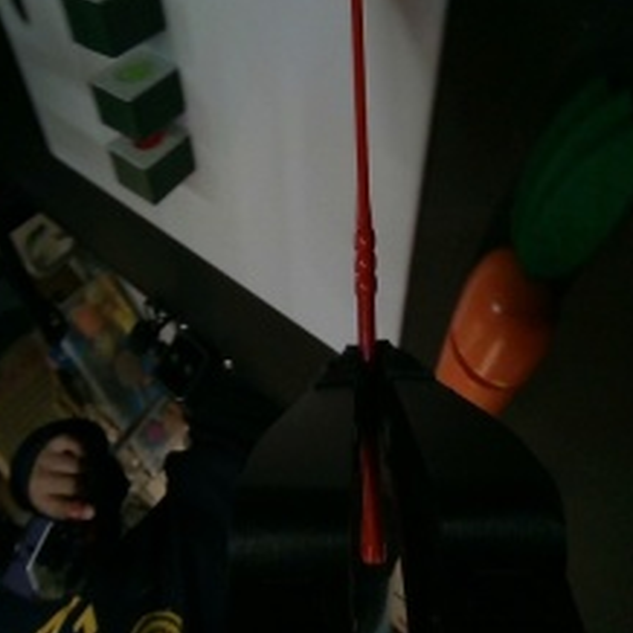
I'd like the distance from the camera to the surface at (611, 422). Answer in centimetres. 20.5 cm from the camera.
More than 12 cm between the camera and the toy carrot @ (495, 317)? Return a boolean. true
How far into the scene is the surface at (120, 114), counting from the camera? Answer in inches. Estimated at 9.9 in.
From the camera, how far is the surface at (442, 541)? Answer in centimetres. 7.0 cm, roughly.
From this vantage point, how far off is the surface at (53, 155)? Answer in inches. I'd estimate 18.0 in.
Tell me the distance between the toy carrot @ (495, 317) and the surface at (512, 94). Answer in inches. Best guess: 2.5 in.
